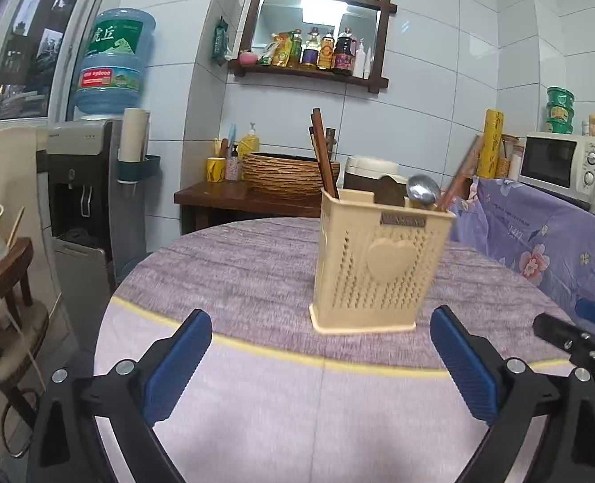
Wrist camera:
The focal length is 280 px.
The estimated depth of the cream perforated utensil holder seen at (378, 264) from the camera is 27.1 cm.
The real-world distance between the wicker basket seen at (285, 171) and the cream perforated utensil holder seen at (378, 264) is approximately 68.4 cm.
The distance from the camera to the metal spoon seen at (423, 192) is 31.1 cm.
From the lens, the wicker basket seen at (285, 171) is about 89.4 cm away.
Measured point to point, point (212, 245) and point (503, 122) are 154.5 cm apart.
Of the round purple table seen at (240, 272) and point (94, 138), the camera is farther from point (94, 138).
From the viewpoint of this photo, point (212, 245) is 50.0 cm away.
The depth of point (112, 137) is 65.4 cm.
